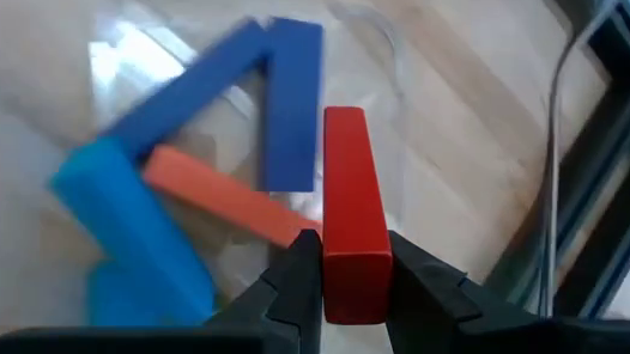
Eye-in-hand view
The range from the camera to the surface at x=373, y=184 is 4.2 inches.
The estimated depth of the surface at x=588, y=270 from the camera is 9.7 inches.
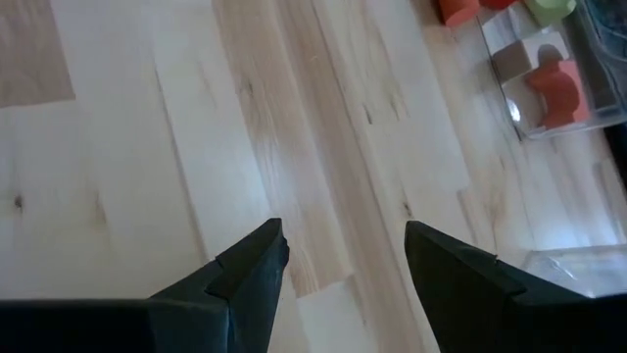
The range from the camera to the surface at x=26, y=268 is 5.9 inches.
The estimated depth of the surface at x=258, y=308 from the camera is 3.0 inches.
